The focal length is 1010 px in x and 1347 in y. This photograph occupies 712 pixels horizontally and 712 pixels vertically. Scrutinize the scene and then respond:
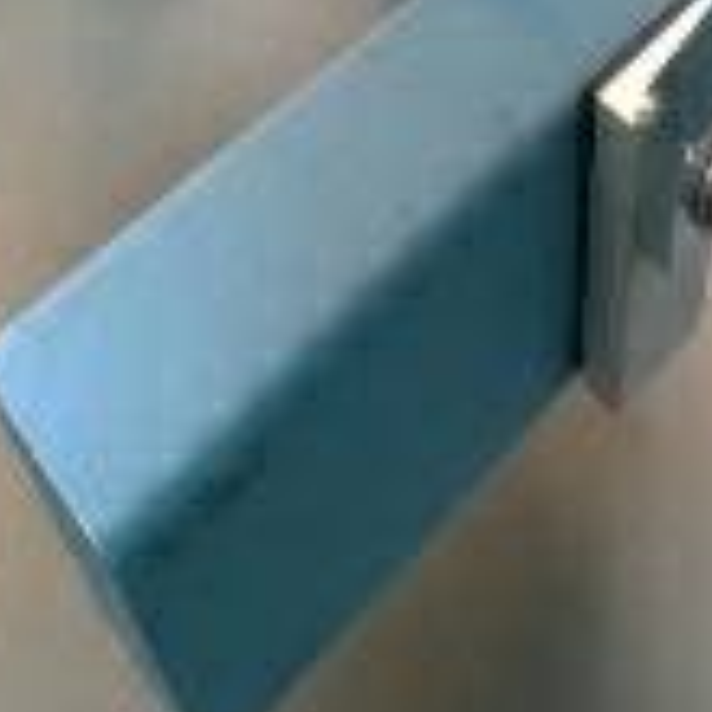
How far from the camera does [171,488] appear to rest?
0.351ft

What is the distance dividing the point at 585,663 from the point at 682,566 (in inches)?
0.86

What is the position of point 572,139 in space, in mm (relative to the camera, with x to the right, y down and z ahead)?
(28, -21, 127)

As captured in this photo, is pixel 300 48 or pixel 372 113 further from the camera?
pixel 300 48

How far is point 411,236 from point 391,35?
0.027 m

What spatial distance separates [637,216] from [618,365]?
0.86 inches

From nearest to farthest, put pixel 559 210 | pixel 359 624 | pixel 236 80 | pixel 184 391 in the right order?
pixel 184 391 < pixel 559 210 < pixel 359 624 < pixel 236 80

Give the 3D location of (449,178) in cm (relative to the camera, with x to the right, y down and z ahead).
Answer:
(1.1, -1.6, 12.1)

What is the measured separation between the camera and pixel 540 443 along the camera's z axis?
17.9cm

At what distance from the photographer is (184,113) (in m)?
0.233

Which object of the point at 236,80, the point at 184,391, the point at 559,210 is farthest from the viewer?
the point at 236,80

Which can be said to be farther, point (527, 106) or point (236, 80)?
point (236, 80)

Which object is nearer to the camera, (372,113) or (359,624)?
(372,113)

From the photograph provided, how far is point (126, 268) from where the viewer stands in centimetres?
12.0

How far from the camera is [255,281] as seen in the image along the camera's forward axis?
0.384ft

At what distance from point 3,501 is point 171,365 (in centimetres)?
8.7

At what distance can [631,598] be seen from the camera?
0.161m

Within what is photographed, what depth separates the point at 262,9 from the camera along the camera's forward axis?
248 millimetres

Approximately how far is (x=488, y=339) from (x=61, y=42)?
0.154 meters

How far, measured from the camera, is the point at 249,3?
250mm

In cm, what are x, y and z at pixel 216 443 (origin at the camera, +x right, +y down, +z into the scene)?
(-1.4, 0.7, 10.9)

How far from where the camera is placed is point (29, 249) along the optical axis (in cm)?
21.8

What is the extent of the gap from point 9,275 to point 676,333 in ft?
0.440
